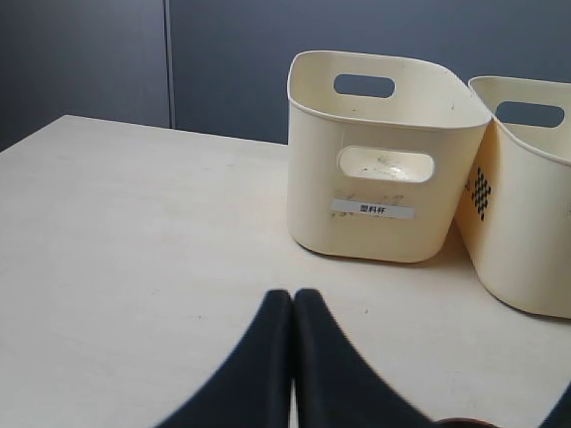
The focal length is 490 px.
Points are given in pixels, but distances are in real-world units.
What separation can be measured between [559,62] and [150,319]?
33.69 inches

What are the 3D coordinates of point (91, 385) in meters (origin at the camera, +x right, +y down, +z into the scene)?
(-0.133, 0.118, 0.343)

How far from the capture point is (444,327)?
0.42m

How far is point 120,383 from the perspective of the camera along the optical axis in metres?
0.35

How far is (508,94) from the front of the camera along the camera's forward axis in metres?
0.58

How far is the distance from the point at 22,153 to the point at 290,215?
0.38m

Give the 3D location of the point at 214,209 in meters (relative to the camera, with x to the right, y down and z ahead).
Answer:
(-0.082, -0.005, 0.559)

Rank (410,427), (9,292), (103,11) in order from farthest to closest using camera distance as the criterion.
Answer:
(103,11) > (9,292) > (410,427)

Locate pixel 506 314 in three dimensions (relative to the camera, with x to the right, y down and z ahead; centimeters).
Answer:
(19.9, 9.0, 44.7)

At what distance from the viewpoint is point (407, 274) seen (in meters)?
0.48

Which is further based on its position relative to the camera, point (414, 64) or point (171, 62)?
point (171, 62)

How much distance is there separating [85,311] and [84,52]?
759 mm

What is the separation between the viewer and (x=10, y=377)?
1.124 feet

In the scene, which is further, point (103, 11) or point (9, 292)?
point (103, 11)

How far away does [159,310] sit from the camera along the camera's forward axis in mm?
411

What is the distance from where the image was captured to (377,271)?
485 millimetres

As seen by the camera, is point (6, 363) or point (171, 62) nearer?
point (6, 363)

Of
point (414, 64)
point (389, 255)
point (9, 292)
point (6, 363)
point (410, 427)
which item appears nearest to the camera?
point (410, 427)

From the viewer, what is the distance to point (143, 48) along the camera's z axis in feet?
3.23

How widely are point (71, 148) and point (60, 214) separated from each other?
0.17 meters

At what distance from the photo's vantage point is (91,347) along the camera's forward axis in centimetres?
37.2

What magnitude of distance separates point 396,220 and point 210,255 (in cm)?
18.5

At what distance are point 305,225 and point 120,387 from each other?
0.23m
